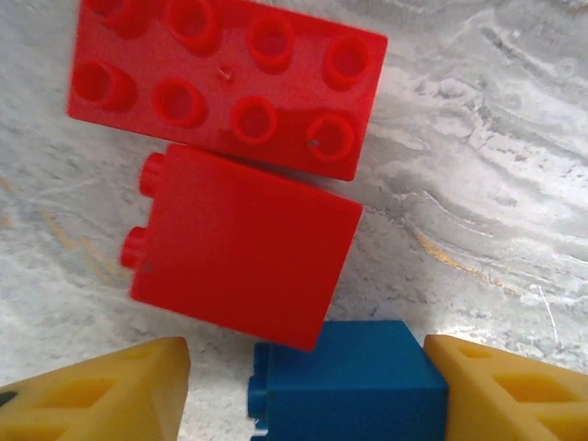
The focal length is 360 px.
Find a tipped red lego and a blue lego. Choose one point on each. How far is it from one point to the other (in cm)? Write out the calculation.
Tipped red lego: at (240, 243), depth ≈ 6.9 cm
Blue lego: at (349, 380), depth ≈ 7.3 cm
Gap across the image ≈ 3.6 cm
Depth gap = 7.3 - 6.9 = 0.4 cm
Total distance = sqrt(gap across the image^2 + depth gap^2) = sqrt(3.6^2 + 0.4^2) = 3.6 cm
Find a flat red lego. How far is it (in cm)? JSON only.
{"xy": [225, 87], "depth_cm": 7.4}
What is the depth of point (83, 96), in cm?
7.1
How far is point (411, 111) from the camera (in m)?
0.096
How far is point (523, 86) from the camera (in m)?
0.096
